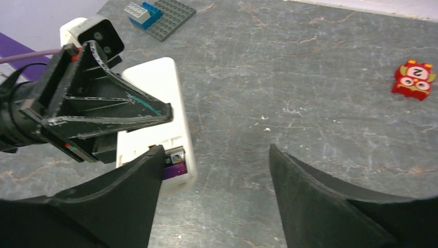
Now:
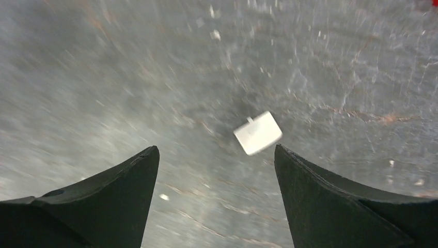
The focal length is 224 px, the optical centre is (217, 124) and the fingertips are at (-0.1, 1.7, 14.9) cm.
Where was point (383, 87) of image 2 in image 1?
[397, 148]
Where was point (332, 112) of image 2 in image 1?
[364, 169]
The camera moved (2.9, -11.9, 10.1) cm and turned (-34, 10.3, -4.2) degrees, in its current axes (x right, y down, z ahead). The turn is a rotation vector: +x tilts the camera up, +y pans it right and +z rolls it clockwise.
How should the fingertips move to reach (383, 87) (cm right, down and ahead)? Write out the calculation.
Same point in image 1: (397, 148)
Lens distortion: small
Without the rotation = (397, 148) rotated by (34, -10.3, 4.2) degrees = (354, 24)
Disparity in y = 24 - 87 = -63 px
Pixels from centre = 24 - 124 = -100 px
Depth = (focal length * move down - pixels from centre * move ahead) / disparity = (224 * (-11.9) - (-100) * 10.1) / (-63) = (-2665.6 - (-1010)) / (-63) = -1655.6 / (-63) = 26.3 cm
Right of the camera: about 19.7 cm
Down from the camera: about -4.4 cm
Offset = (right, down, depth) - fingertips = (19.7, -4.4, 26.3) - (-0.1, 1.7, 14.9) = (19.8, -6.1, 11.4) cm
Would the fingertips close on that exact spot? no
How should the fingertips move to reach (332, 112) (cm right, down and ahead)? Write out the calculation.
Same point in image 1: (364, 169)
Lens distortion: small
Without the rotation = (364, 169) rotated by (34, -10.3, 4.2) degrees = (318, 42)
Disparity in y = 42 - 112 = -70 px
Pixels from centre = 42 - 124 = -82 px
Depth = (focal length * move down - pixels from centre * move ahead) / disparity = (224 * (-11.9) - (-82) * 10.1) / (-70) = (-2665.6 - (-828.2)) / (-70) = -1837.4 / (-70) = 26.2 cm
Right of the camera = (x - centre x) * depth / focal length = (332 - 217) * 26.2 / 224 = 13.5 cm
Down from the camera = (y - centre y) * depth / focal length = (112 - 124) * 26.2 / 224 = -1.4 cm
Offset = (right, down, depth) - fingertips = (13.5, -1.4, 26.2) - (-0.1, 1.7, 14.9) = (13.6, -3.1, 11.3) cm
Would the fingertips close on that exact spot? no
